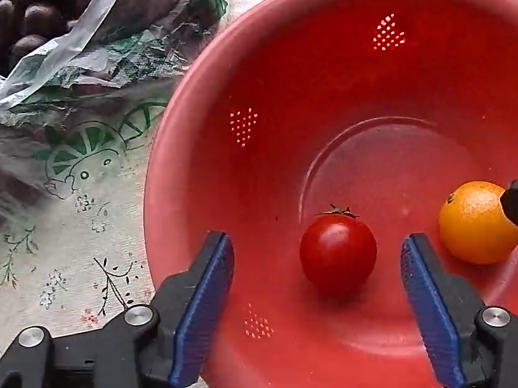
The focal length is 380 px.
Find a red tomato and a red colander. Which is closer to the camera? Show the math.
Red tomato: at (336, 244), depth ≈ 13.8 cm
Red colander: at (364, 90), depth ≈ 18.1 cm
Depths: 13.8 < 18.1
Closer to the camera: red tomato
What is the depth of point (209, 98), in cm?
13.4
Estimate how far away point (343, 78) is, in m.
0.175
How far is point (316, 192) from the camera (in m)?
0.173
